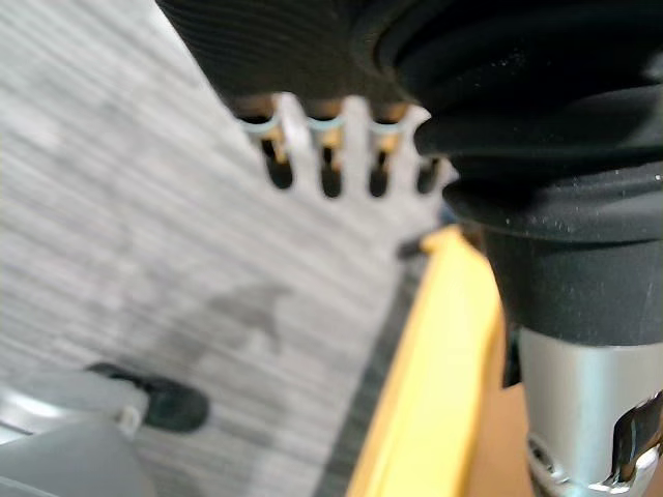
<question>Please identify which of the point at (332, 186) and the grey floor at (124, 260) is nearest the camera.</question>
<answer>the point at (332, 186)</answer>
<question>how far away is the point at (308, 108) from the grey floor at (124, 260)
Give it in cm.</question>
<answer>51.1 cm</answer>
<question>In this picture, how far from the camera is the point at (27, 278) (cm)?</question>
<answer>43.4 cm</answer>
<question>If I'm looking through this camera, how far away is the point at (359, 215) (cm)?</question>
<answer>72.5 cm</answer>
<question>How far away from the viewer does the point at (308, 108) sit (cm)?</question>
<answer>10.2 cm</answer>
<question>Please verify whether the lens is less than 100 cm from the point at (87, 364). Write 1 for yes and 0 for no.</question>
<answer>1</answer>
